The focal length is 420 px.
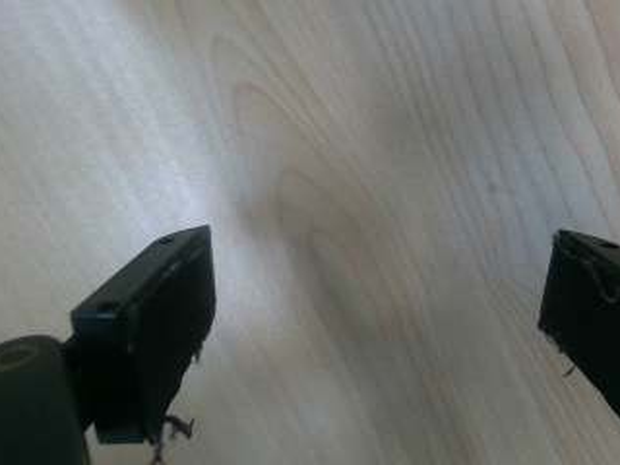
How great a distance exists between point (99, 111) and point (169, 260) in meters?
0.079

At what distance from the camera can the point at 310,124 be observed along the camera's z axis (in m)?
0.135

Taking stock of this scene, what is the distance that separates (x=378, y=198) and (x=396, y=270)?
0.084ft

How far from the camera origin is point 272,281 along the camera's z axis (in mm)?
143

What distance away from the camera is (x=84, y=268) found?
0.463 feet

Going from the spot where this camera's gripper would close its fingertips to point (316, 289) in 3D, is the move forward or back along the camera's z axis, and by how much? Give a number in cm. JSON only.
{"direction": "forward", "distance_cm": 3.2}

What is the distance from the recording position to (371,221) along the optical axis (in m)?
0.140

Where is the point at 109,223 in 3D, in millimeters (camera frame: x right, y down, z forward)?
(-64, -3, 139)

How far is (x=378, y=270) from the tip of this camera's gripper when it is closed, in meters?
0.033

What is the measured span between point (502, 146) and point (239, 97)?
8.8 centimetres

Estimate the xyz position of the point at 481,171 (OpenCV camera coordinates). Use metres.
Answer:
(0.058, -0.021, 0.138)

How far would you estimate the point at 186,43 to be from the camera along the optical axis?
131mm

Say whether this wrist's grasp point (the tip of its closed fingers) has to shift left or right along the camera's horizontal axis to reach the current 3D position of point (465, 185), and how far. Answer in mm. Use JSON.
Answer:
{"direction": "right", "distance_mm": 37}

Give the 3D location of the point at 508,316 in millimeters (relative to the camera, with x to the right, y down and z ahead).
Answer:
(72, 30, 147)

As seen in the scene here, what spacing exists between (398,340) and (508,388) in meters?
0.047

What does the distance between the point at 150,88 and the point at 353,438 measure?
0.138 m

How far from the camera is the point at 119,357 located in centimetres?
6.6

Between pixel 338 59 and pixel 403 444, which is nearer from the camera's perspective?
pixel 338 59

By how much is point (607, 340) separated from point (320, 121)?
97 millimetres

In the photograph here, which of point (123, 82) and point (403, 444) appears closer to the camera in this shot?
point (123, 82)

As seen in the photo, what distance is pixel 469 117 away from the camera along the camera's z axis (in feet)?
0.443

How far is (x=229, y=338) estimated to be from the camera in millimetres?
146

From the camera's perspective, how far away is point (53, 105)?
13.3 centimetres

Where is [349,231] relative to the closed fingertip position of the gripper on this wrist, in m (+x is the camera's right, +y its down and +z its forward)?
(-0.003, -0.007, 0.029)
